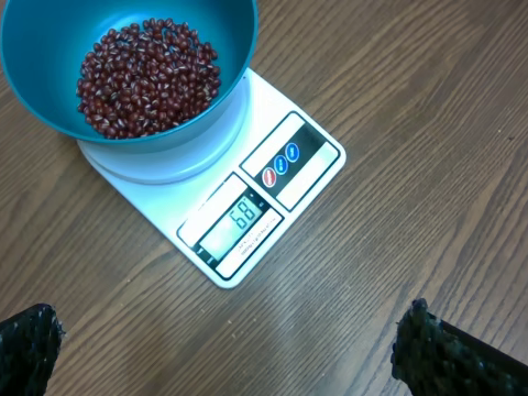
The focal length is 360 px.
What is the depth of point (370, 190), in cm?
30.1
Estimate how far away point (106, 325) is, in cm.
28.0
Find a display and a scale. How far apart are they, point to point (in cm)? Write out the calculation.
Display: at (235, 221), depth ≈ 27.9 cm
Scale: at (223, 190), depth ≈ 28.2 cm
Gap across the image ≈ 2.6 cm
Depth gap = 28.2 - 27.9 = 0.3 cm
Straight-line distance = √(gap across the image² + depth gap²) = √(2.6² + 0.3²) = 2.6 cm
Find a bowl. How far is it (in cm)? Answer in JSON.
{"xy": [52, 29], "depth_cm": 26.5}
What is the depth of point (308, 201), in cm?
28.6
